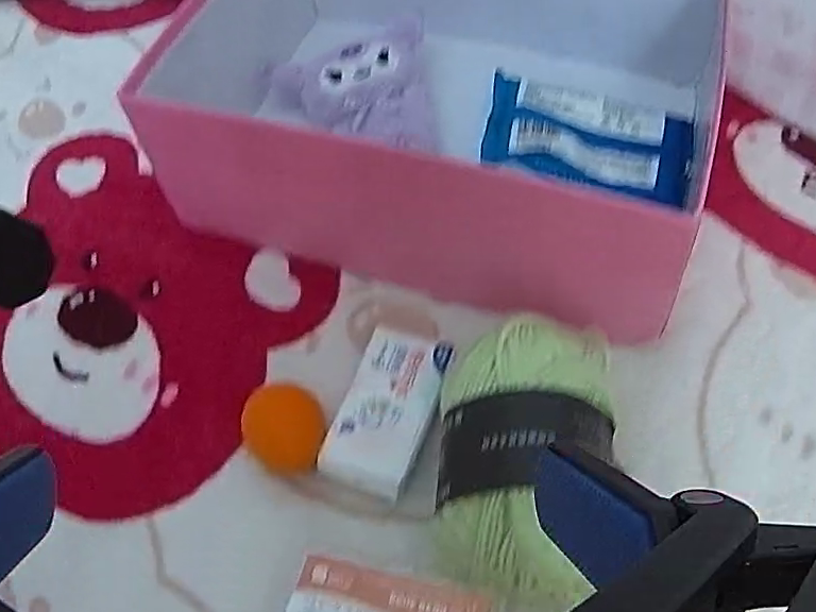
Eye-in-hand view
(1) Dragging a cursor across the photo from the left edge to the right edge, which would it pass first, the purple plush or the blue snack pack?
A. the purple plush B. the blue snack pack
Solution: A.
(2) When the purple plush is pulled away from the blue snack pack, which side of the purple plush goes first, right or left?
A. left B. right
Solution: A.
